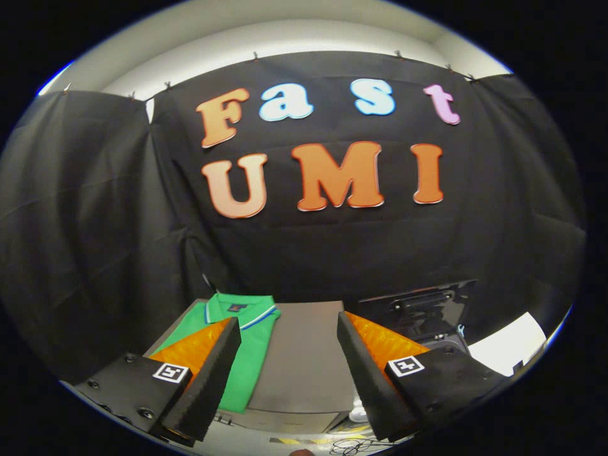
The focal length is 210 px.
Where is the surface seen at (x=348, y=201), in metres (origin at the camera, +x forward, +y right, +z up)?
(0.907, 0.197, 0.138)

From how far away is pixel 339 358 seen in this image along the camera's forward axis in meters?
0.281

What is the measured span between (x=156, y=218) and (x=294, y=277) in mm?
803

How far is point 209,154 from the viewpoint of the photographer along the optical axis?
0.909m

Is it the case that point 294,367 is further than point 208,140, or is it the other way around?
point 208,140

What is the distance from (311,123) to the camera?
2.717 feet

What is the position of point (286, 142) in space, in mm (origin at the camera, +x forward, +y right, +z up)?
(861, -71, 444)

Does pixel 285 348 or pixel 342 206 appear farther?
pixel 342 206

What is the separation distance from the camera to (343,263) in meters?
0.997

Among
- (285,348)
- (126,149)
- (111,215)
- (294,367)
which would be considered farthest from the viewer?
(126,149)

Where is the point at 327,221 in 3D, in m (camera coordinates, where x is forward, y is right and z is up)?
(0.948, 0.109, 0.032)

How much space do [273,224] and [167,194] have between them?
24.66 inches

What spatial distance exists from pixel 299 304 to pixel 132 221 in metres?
0.855

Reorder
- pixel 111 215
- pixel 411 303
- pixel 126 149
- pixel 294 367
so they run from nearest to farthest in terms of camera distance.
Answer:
pixel 294 367
pixel 411 303
pixel 111 215
pixel 126 149

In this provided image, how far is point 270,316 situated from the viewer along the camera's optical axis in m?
0.401

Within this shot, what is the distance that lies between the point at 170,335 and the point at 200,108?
1.169m

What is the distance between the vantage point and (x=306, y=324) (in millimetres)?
384

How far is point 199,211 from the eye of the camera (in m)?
1.020

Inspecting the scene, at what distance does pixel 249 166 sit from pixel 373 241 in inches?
27.74

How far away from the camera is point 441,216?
0.868 metres

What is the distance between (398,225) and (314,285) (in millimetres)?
552

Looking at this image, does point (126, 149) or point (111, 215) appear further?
point (126, 149)

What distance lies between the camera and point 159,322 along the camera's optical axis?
28.59 inches
